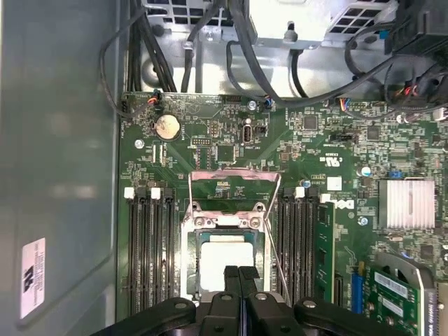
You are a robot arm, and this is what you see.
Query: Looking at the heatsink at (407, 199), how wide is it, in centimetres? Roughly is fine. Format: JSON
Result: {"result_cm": 5}
